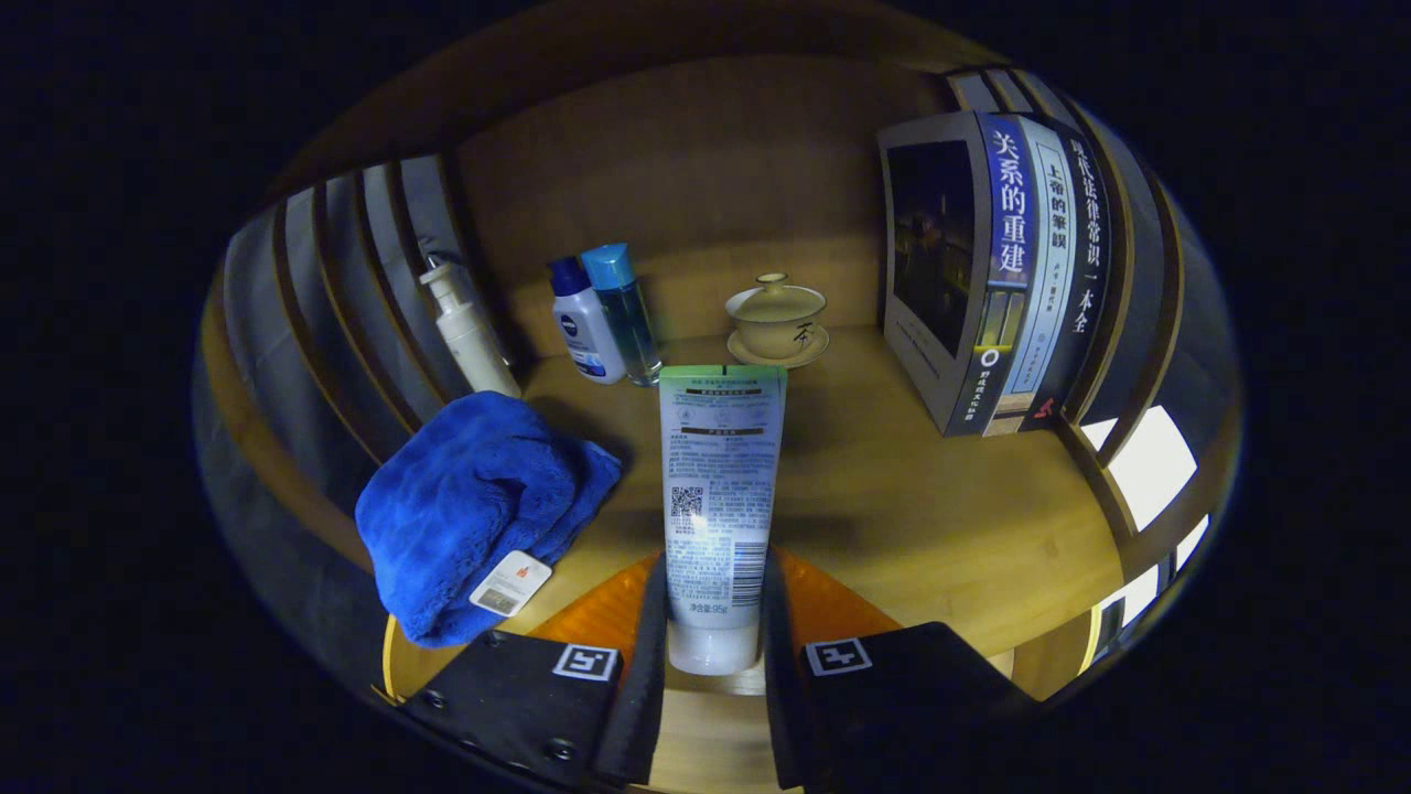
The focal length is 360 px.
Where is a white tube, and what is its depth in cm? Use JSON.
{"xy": [719, 497], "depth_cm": 11.2}
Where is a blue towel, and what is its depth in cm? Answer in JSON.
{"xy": [469, 514], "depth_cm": 13.9}
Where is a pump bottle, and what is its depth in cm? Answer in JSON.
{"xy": [465, 330], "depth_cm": 27.8}
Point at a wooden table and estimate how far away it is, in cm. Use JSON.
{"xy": [937, 507], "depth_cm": 17.8}
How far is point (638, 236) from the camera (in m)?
0.316
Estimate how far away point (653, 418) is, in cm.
29.1
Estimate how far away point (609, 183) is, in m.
0.273
